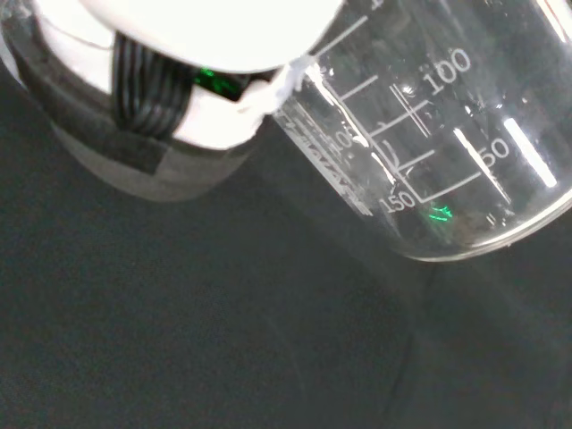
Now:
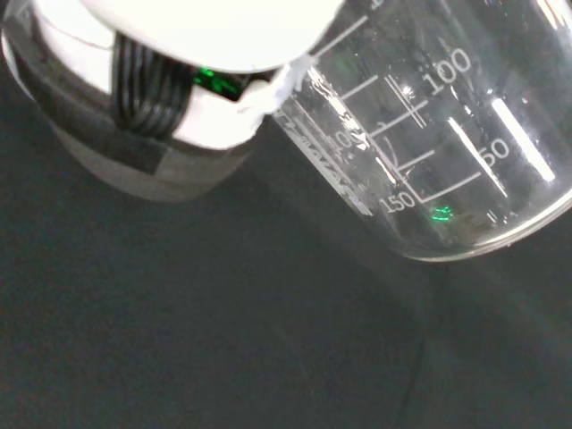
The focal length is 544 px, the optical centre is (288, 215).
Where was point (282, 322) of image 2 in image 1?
[274, 315]
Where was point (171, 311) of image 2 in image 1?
[162, 304]
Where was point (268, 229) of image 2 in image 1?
[262, 221]
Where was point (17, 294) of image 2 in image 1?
[6, 287]
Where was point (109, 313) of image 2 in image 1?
[100, 306]
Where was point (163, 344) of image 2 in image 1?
[154, 338]
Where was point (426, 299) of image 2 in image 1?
[417, 292]
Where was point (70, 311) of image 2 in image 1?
[60, 304]
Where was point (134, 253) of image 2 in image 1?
[126, 245]
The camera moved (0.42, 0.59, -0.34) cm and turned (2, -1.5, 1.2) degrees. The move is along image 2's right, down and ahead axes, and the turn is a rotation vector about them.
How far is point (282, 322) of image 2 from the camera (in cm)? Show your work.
In image 1: (274, 315)
Lens distortion: small
Without the rotation = (274, 315) rotated by (-2, 1.5, -1.2) degrees = (291, 335)
Shift in y = 335 - 322 = 13 px
Pixels from centre = 335 - 215 = 120 px
Depth = (focal length × move down - pixels from centre × move ahead) / shift = (544 × 0.59 - 120 × (-0.34)) / 13 = (320.96 - (-40.8)) / 13 = 361.76 / 13 = 27.8 cm
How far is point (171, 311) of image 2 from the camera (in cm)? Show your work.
In image 1: (162, 304)
Lens distortion: small
Without the rotation = (162, 304) rotated by (-2, 1.5, -1.2) degrees = (178, 326)
Shift in y = 326 - 311 = 15 px
Pixels from centre = 326 - 215 = 111 px
Depth = (focal length × move down - pixels from centre × move ahead) / shift = (544 × 0.59 - 111 × (-0.34)) / 15 = (320.96 - (-37.74)) / 15 = 358.7 / 15 = 23.9 cm
